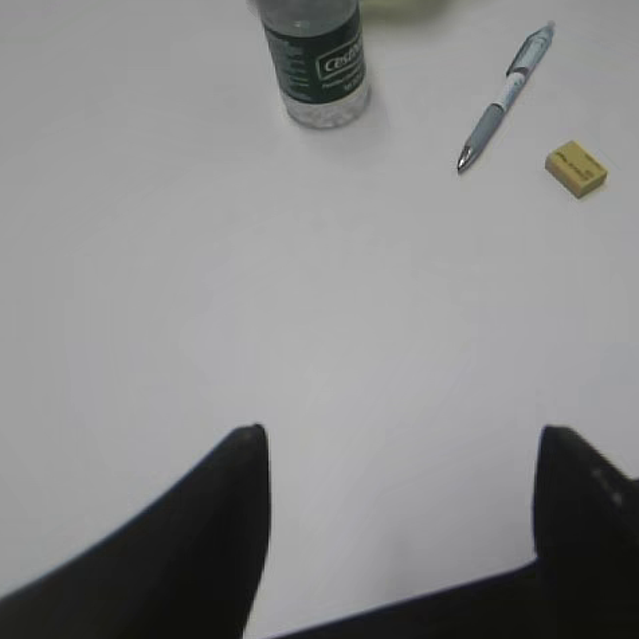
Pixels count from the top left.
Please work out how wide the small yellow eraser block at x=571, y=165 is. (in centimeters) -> 2.4 cm
